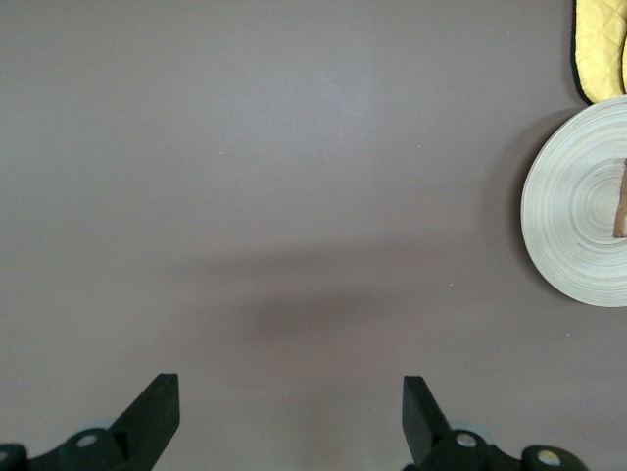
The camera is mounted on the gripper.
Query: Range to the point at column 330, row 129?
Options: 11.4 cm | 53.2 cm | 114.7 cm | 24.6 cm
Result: 53.2 cm
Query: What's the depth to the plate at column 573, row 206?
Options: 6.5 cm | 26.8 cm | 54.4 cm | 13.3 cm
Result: 54.4 cm
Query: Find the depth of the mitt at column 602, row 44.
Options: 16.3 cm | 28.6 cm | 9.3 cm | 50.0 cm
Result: 50.0 cm
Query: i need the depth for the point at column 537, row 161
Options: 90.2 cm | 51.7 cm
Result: 51.7 cm
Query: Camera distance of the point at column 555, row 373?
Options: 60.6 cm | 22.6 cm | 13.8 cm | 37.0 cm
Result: 60.6 cm
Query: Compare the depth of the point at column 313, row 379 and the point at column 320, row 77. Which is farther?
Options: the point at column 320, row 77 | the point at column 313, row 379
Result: the point at column 313, row 379
